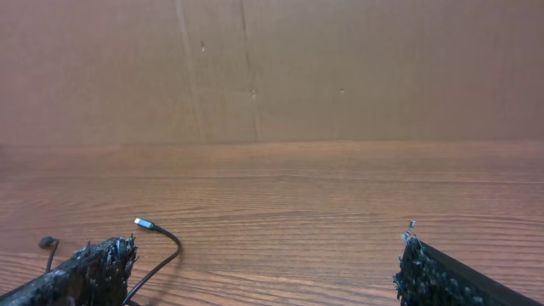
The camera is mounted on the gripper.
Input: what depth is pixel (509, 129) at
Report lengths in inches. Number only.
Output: 21.4
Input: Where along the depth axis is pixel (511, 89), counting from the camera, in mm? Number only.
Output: 515
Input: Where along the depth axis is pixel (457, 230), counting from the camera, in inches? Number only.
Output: 13.4
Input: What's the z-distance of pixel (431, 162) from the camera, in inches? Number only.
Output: 19.4
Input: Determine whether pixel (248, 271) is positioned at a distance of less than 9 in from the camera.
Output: No
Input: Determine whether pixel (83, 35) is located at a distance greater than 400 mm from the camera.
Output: Yes
